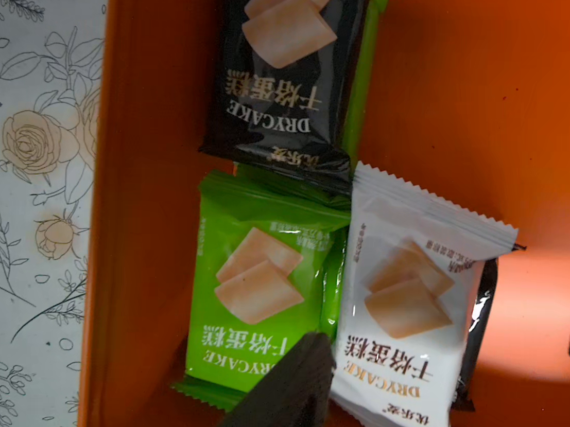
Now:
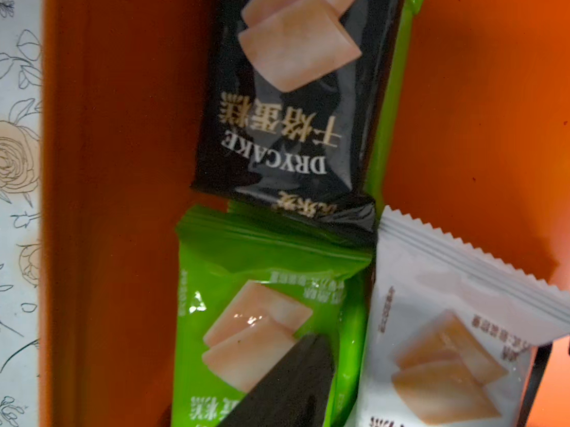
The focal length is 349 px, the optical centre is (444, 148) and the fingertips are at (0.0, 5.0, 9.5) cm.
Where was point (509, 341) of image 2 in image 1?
[454, 257]
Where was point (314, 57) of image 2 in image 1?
[300, 41]
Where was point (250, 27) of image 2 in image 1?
[251, 19]
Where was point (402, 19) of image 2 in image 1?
[370, 15]
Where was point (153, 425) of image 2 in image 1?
[170, 354]
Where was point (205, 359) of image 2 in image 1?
[217, 292]
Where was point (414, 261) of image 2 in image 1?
[381, 204]
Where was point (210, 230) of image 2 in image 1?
[225, 188]
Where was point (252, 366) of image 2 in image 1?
[254, 301]
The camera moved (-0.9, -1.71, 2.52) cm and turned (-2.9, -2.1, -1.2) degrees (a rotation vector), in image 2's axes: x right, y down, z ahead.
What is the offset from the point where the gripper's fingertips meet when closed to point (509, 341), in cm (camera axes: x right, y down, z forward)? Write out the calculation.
In image 1: (454, 257)
Lens distortion: small
Without the rotation = (454, 257) rotated by (2.9, 2.1, 1.2) degrees = (465, 238)
Shift in y = 238 - 341 = -103 px
Pixels from centre = 238 - 148 = 90 px
Depth = (focal length * move down - pixels from centre * move ahead) / shift = (349 * (-1.71) - 90 * 2.52) / (-103) = (-596.79 - 226.8) / (-103) = -823.59 / (-103) = 8.0 cm
Right of the camera: about 1.5 cm
Down from the camera: about 4.1 cm
Offset = (right, down, depth) - fingertips = (1.5, 4.1, 8.0) - (0.0, 5.0, 9.5) = (1.5, -0.9, -1.5) cm
Would closing now pinch that exact spot? maybe
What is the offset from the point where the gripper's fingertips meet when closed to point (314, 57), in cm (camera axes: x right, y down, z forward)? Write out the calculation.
In image 1: (300, 41)
Lens distortion: small, but non-square pixels can throw off triangulation
Estimated depth: about 8.2 cm
Right of the camera: about -3.1 cm
Down from the camera: about -2.0 cm
Offset = (right, down, depth) - fingertips = (-3.1, -2.0, 8.2) - (0.0, 5.0, 9.5) = (-3.1, -7.0, -1.3) cm
Would closing now pinch that exact spot? no
